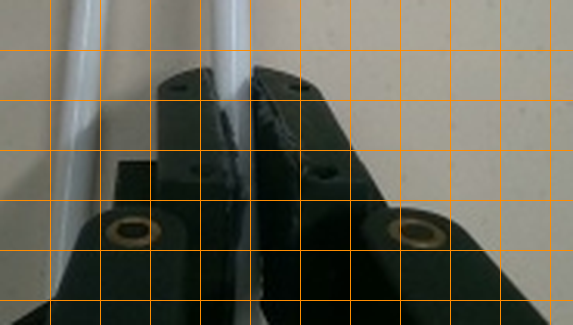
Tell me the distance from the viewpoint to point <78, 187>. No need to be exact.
0.11 meters
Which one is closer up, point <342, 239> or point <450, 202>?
point <342, 239>
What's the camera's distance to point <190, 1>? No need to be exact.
0.12 meters
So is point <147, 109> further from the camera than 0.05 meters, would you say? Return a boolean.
true
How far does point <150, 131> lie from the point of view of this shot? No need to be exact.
0.11 meters
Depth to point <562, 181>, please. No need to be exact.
0.14 meters
